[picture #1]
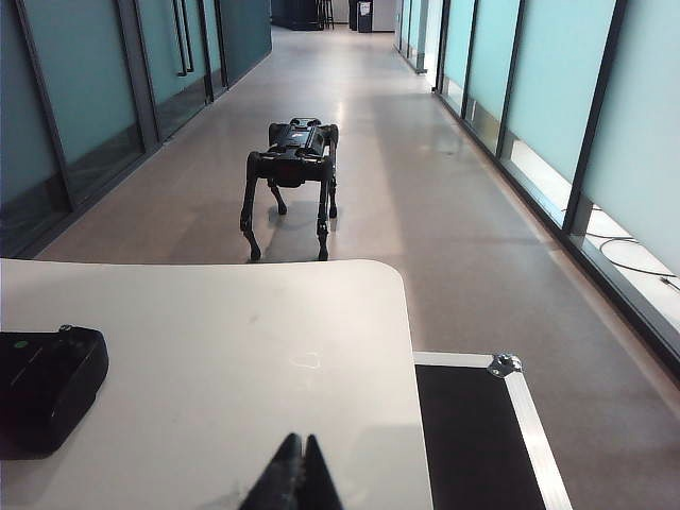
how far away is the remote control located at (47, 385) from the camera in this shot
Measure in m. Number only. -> 0.37
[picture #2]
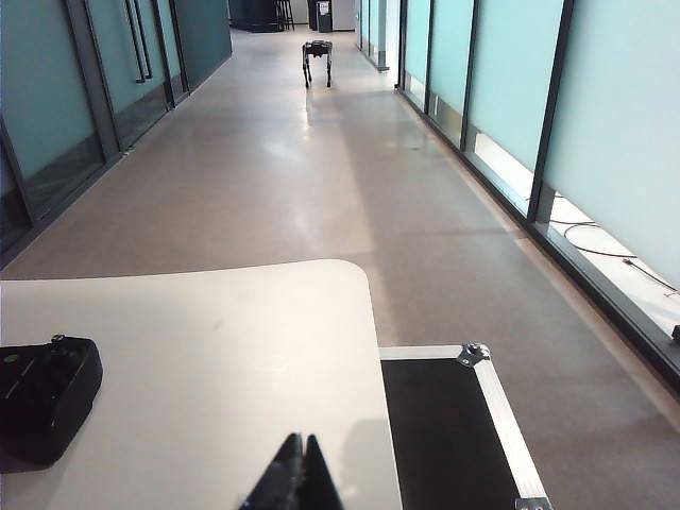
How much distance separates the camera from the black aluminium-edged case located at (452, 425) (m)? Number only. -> 0.59
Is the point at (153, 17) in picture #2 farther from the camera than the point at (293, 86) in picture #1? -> no
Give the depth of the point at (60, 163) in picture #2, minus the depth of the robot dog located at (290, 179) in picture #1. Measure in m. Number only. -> 0.79
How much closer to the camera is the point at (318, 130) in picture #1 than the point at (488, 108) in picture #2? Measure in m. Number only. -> 0.60
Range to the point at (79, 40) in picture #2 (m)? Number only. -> 2.90
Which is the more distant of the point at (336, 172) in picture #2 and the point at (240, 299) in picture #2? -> point at (336, 172) in picture #2
